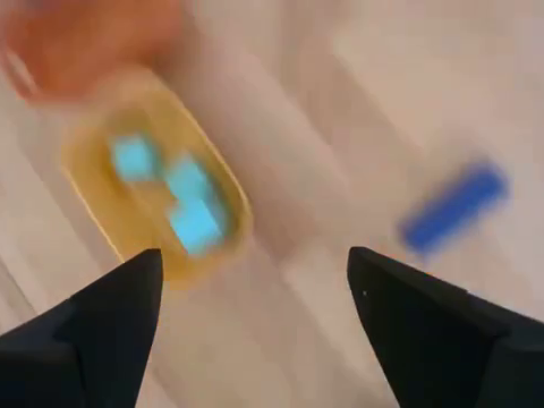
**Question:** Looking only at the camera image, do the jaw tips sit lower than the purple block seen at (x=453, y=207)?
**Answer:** Yes.

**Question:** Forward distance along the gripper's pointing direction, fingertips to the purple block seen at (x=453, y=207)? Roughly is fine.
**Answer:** 11 centimetres more.

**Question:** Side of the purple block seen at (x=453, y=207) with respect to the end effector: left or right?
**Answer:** Right.

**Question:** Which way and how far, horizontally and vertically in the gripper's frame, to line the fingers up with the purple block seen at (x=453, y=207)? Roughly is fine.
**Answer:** Go 13 centimetres right and 3 centimetres down.

